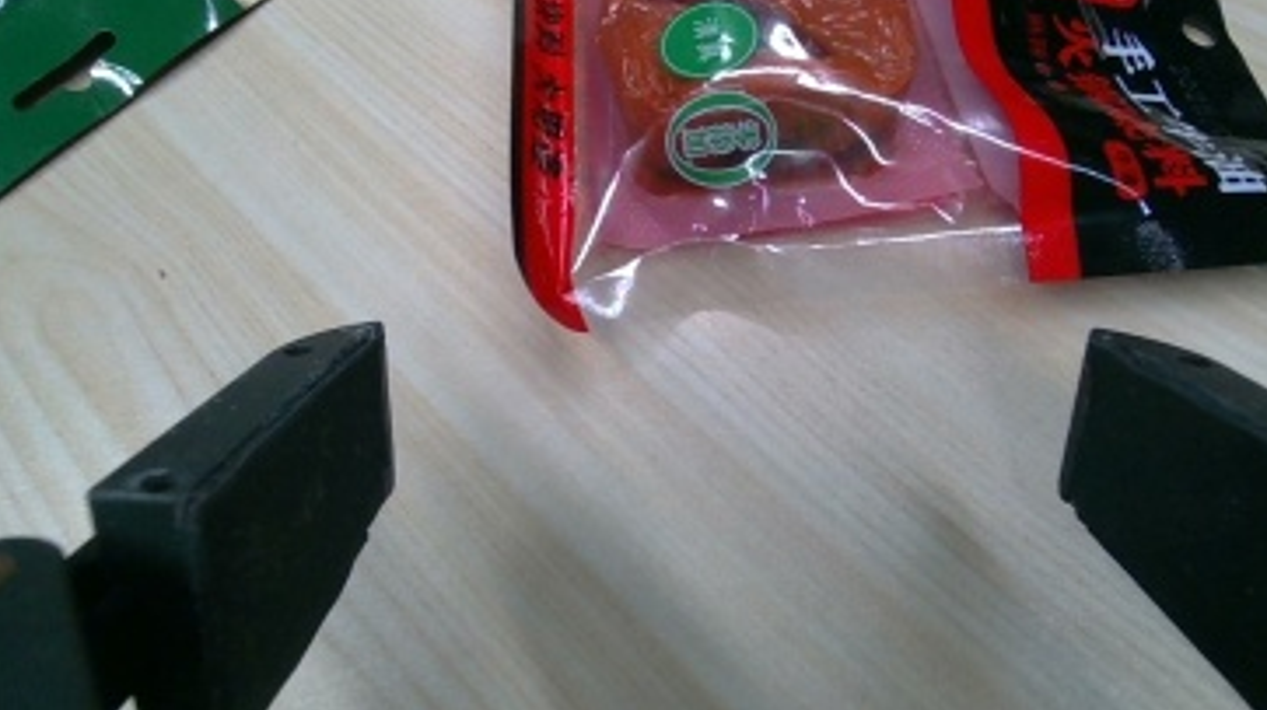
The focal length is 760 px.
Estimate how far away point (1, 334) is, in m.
0.136
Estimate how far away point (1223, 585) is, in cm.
6.8
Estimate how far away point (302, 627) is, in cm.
7.1
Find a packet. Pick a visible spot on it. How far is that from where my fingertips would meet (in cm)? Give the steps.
Where the fingertips would meet: at (710, 341), depth ≈ 11.2 cm
Packet: at (866, 61), depth ≈ 13.7 cm
Forward = object depth - fingertip depth = 13.7 - 11.2 = 2.5 cm
Right of the fingertips ≈ 3.0 cm
Down from the fingertips ≈ -4.9 cm
Distance = √(forward² + right² + down²) = √(2.5² + 3.0² + (-4.9)²) = 6.3 cm
